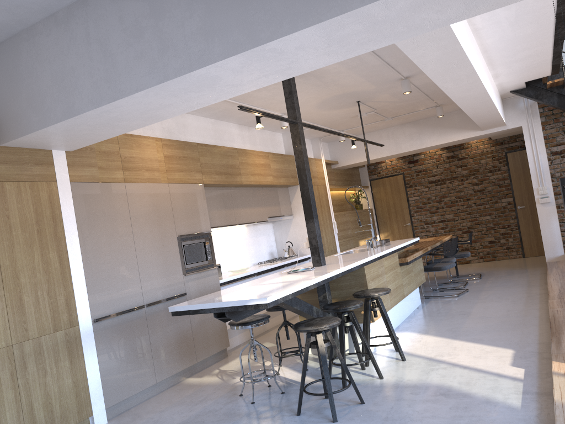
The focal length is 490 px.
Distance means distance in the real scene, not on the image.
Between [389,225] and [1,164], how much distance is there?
339 inches

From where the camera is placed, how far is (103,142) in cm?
441

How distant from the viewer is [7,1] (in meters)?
2.97

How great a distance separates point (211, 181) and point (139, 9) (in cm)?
301

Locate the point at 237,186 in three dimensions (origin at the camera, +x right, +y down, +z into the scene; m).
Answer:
(-0.60, -0.44, 6.48)

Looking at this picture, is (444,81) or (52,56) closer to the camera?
(52,56)

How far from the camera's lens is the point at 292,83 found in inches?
189

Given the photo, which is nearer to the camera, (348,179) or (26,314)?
(26,314)

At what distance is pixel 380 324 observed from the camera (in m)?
5.15

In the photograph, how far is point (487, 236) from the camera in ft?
32.7

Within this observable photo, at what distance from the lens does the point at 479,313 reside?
563 cm

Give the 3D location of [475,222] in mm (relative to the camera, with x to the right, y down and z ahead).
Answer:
(3980, 66, 10070)

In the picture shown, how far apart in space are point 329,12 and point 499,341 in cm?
343

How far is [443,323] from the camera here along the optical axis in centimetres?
542

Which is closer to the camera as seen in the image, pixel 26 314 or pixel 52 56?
pixel 52 56

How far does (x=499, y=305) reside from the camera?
19.2 ft

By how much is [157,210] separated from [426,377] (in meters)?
2.91

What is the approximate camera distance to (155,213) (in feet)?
15.9

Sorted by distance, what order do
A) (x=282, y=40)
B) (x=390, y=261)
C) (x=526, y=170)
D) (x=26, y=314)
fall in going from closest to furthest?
(x=282, y=40)
(x=26, y=314)
(x=390, y=261)
(x=526, y=170)

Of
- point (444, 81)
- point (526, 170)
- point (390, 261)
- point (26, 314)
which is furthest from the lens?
point (526, 170)

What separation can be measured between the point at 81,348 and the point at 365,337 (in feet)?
7.85

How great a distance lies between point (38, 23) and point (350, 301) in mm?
3093

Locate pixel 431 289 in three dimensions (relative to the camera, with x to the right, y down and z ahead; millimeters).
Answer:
(2319, 1083, 7629)
